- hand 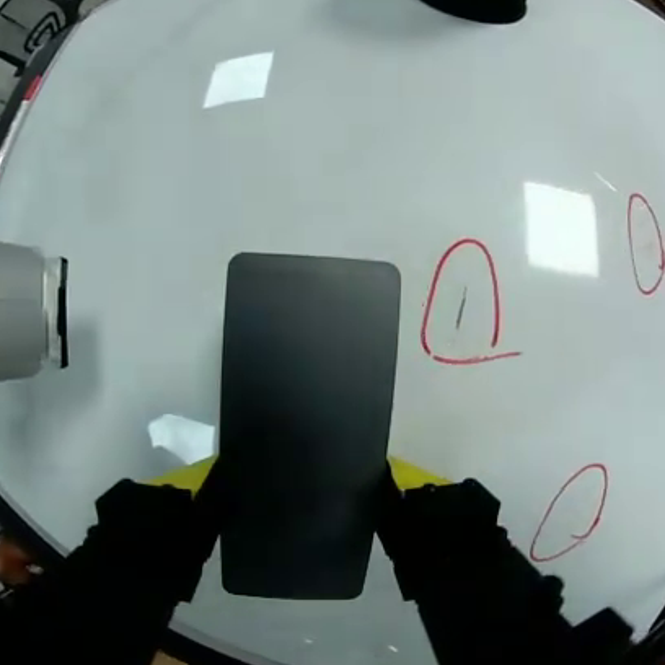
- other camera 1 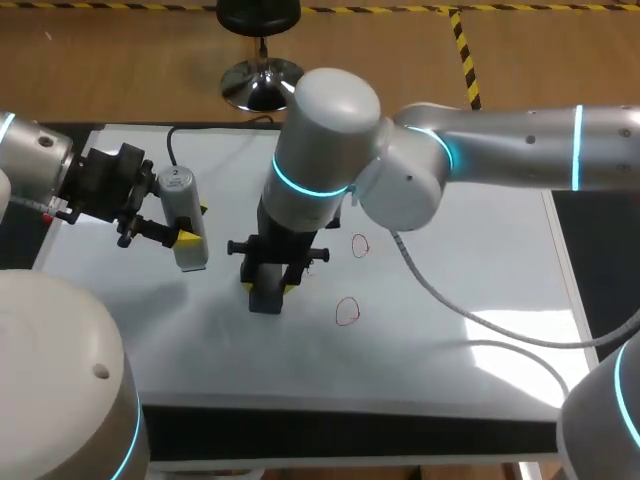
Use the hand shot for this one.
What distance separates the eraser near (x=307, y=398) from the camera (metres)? ~0.086 meters
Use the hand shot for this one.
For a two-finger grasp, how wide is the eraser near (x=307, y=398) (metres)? ~0.044 meters
